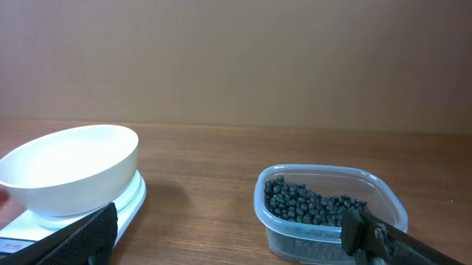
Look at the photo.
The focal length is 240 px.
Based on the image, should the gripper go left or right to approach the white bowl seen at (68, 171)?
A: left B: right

A

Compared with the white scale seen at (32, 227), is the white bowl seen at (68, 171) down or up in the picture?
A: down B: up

B

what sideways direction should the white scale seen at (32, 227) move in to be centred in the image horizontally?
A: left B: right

B

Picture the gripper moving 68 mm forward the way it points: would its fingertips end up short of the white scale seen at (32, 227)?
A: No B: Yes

B

